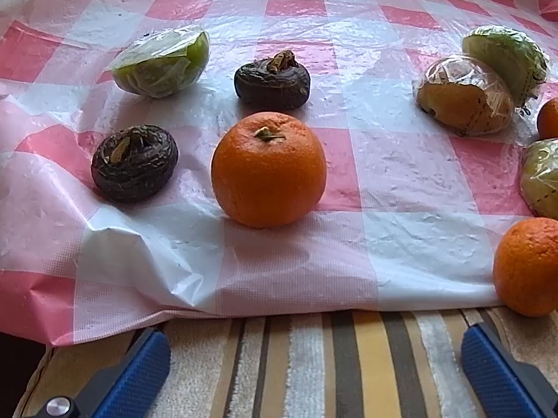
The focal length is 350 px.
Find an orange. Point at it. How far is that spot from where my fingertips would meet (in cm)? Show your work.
Where the fingertips would meet: at (315, 324), depth ≈ 13.1 cm
Orange: at (267, 161), depth ≈ 11.5 cm
Forward = object depth − fingertip depth = 11.5 − 13.1 = -1.6 cm
Right of the fingertips ≈ -1.6 cm
Down from the fingertips ≈ -5.8 cm
Distance = √(forward² + right² + down²) = √((-1.6)² + (-1.6)² + (-5.8)²) = 6.2 cm
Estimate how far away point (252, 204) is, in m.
0.12
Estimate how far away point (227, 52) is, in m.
0.22
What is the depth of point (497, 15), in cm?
36.8
